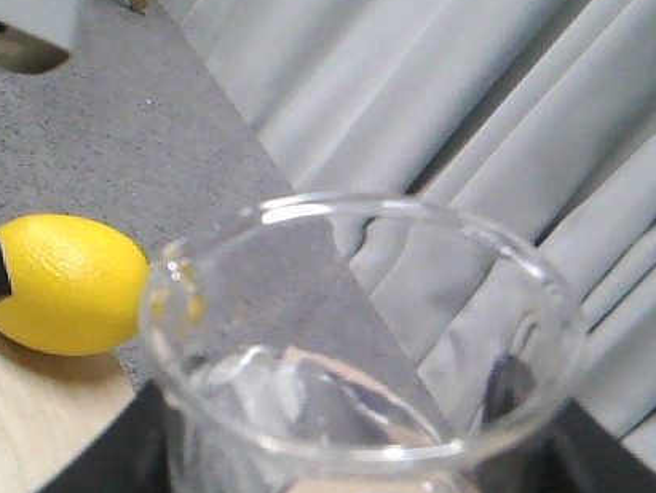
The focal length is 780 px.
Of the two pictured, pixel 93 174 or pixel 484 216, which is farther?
pixel 484 216

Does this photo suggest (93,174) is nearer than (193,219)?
Yes

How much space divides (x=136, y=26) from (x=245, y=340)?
2.571ft

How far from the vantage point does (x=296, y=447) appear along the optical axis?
0.248 feet

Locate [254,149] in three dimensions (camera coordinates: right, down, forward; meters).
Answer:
(-0.076, -0.101, 0.804)

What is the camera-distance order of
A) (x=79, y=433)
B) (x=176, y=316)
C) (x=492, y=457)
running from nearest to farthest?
(x=492, y=457) < (x=176, y=316) < (x=79, y=433)

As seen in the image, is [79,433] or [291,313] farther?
[79,433]

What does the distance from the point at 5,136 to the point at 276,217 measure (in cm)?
48.4

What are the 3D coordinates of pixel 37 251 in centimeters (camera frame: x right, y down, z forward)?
(-13.3, 0.2, 36.6)

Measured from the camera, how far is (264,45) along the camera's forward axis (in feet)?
2.735

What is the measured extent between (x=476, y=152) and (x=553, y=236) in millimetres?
97

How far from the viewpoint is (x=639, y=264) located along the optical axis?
1.877ft

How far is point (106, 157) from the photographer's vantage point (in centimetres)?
60.9

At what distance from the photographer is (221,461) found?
8.3 cm

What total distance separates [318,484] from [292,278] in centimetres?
5.0

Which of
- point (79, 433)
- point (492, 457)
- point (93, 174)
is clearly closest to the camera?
point (492, 457)

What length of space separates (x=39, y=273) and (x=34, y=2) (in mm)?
232

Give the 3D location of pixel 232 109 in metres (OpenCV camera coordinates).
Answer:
(-0.104, -0.149, 0.846)

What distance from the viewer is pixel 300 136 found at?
0.812 m

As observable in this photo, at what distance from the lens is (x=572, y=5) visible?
0.654m

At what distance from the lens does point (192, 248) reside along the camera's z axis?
0.352ft

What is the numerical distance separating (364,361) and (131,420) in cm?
5.2

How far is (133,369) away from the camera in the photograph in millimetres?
451
